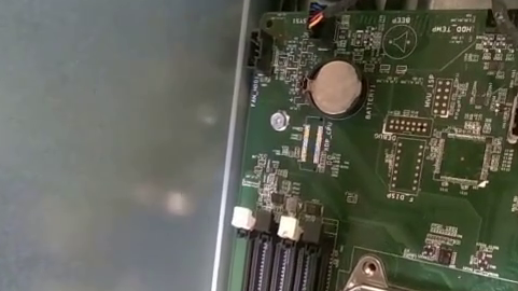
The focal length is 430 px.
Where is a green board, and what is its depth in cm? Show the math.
Pixel: (422, 171)
Opposite edges: (402, 286), (486, 11)
Apparent span = √((486 - 402)² + (286 - 11)²) = 288 px
True span ≈ 9.9 cm
Depth = focal length × true span / apparent span = 430 × 9.9 / 288 = 14.8 cm
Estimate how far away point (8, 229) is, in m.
0.100
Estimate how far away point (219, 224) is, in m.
0.182
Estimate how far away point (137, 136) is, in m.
0.133
